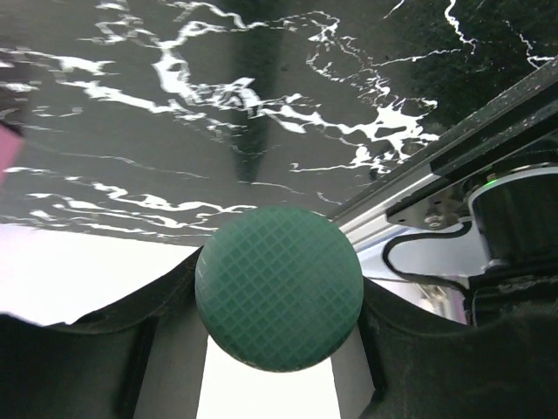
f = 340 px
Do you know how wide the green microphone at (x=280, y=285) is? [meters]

0.045 m

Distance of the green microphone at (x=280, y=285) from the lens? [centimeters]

9.1 cm

